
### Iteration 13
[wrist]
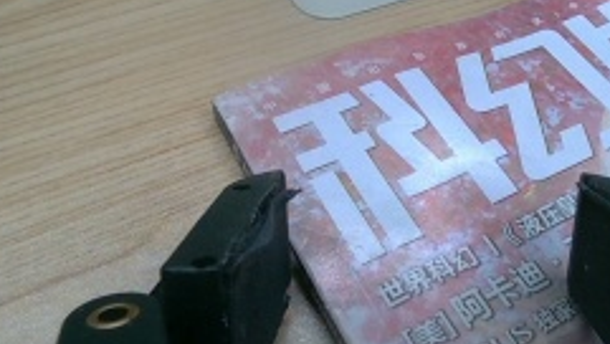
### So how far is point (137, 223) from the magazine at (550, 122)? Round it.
10 centimetres


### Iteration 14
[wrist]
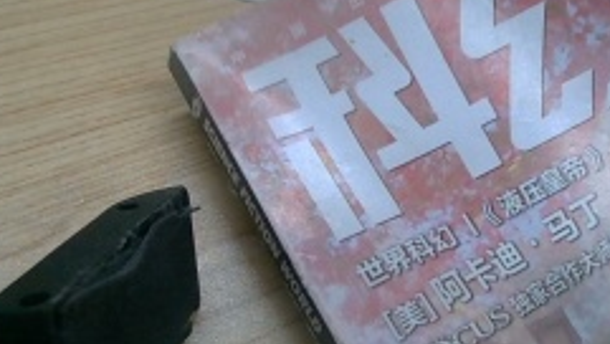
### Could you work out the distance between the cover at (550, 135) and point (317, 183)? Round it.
5 centimetres

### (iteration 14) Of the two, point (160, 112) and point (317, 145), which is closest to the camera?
Point (317, 145)

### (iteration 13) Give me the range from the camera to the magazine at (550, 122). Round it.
13 centimetres

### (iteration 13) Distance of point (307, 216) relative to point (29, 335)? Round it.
5 centimetres

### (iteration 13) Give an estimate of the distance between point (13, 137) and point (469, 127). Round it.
10 centimetres

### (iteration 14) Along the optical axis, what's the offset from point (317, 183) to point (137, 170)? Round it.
2 centimetres

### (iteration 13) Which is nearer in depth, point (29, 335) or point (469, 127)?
Point (29, 335)

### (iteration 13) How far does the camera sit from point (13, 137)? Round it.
13 centimetres

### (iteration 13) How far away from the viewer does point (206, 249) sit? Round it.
7 centimetres

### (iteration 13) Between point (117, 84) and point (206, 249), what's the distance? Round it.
8 centimetres

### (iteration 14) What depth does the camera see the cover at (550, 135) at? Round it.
10 centimetres

